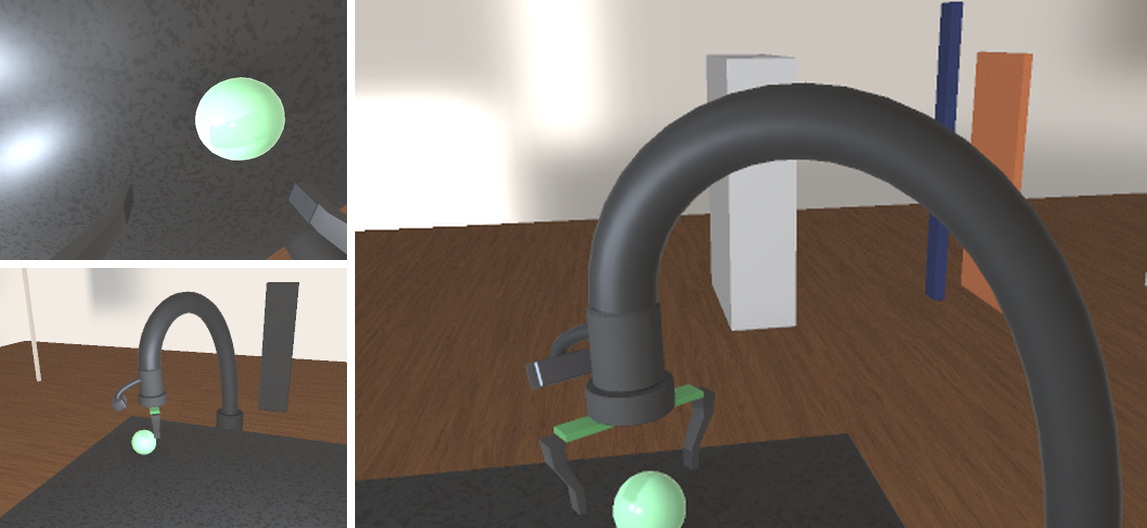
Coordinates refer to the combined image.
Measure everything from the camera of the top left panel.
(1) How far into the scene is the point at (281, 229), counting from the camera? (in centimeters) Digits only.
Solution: 25.1
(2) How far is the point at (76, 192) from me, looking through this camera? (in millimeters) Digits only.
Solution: 217
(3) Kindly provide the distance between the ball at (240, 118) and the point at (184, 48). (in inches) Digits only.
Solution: 3.2
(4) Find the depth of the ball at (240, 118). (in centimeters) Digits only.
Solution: 9.9
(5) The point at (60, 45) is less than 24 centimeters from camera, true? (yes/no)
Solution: yes
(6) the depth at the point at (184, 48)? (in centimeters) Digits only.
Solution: 13.8
